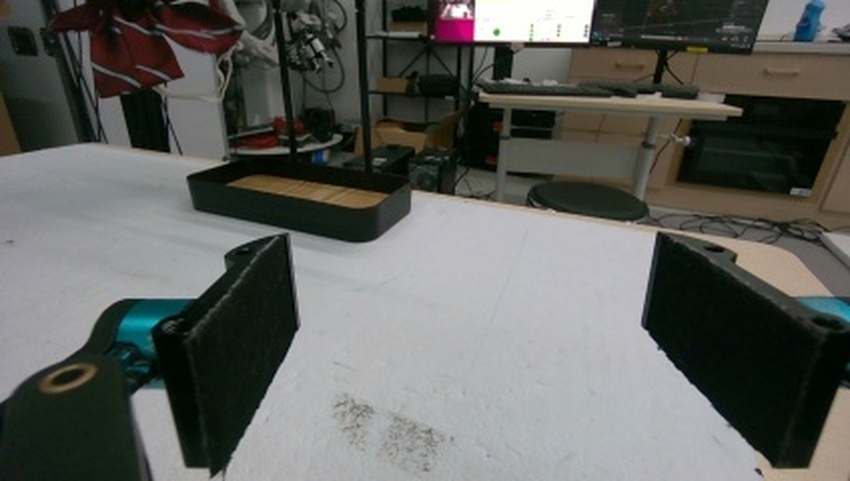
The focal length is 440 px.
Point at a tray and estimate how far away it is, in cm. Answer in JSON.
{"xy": [301, 205], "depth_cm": 35.9}
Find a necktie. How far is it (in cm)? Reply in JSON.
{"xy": [151, 39], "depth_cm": 36.5}
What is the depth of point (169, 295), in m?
0.274
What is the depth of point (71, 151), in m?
0.604
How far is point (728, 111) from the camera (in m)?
1.288
